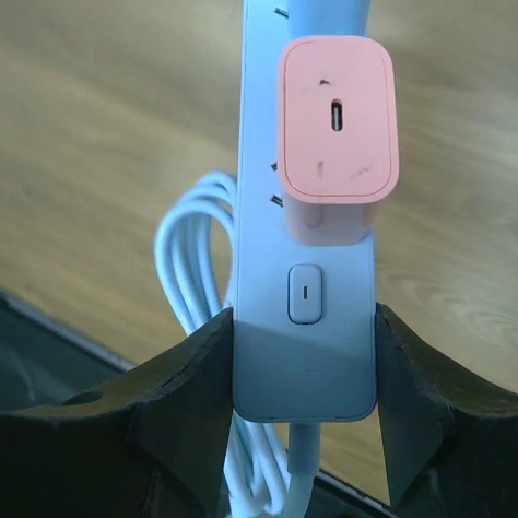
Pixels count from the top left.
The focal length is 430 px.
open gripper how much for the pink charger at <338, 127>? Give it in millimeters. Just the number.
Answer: 28
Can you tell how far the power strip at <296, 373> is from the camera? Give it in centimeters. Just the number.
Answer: 12.4
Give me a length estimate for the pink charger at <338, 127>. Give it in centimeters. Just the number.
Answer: 5.5
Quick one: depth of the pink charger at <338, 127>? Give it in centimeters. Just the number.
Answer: 10.3
